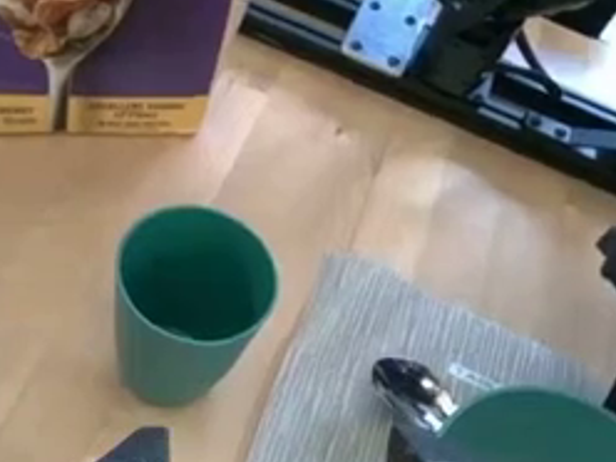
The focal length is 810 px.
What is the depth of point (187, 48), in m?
0.50
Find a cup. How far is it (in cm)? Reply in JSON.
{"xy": [197, 269], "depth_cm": 43.0}
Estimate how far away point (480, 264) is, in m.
0.56
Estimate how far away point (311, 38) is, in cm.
61.5
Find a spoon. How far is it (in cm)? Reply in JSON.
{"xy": [63, 63], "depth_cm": 49.1}
